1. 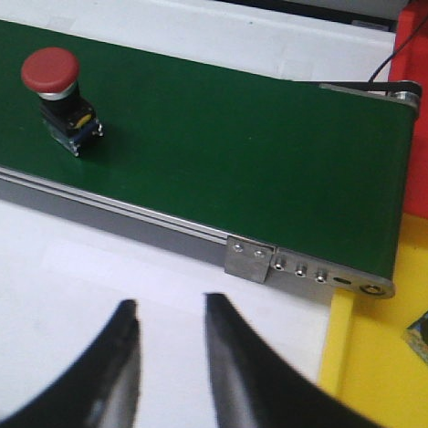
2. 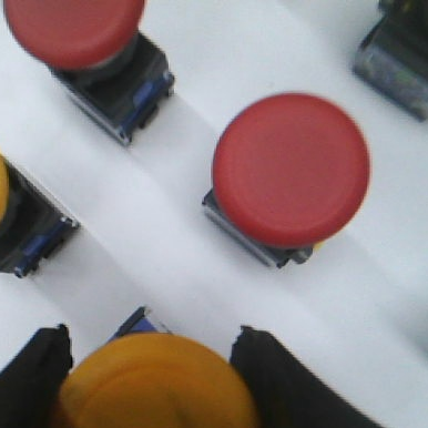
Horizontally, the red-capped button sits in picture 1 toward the left.
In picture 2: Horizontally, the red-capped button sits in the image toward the right.
